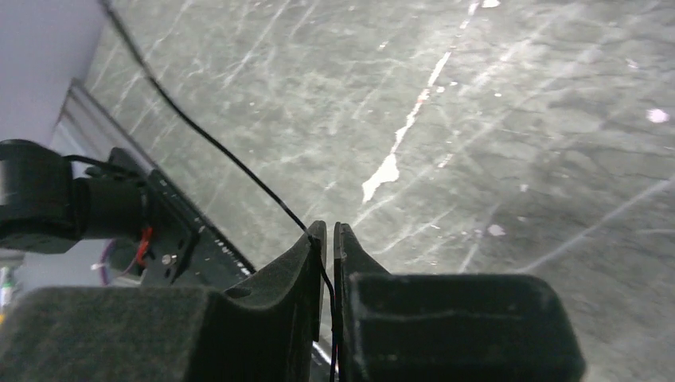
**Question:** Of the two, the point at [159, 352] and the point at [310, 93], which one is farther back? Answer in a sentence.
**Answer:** My answer is the point at [310, 93].

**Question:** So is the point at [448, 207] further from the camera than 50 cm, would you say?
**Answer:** no

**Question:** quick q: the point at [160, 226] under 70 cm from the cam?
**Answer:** yes

